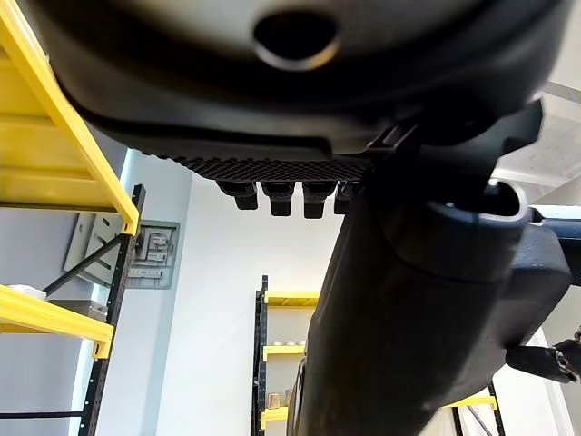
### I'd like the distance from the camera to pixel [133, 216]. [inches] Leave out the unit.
36.1

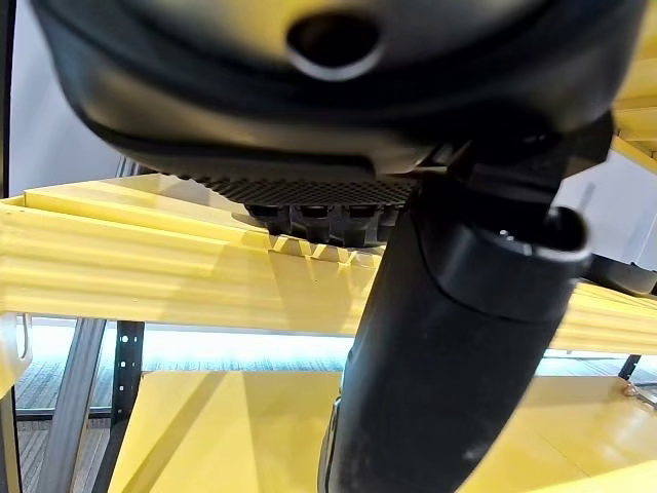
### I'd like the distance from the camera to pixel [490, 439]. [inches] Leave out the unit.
2.8

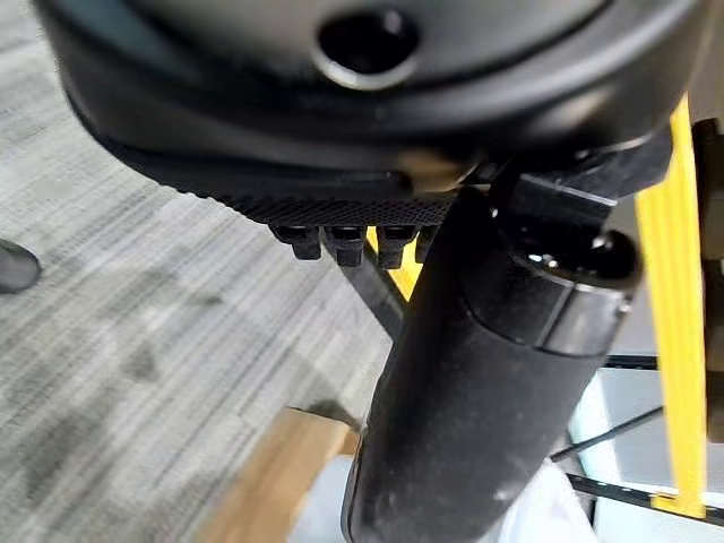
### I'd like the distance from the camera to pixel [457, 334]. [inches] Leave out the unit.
2.5

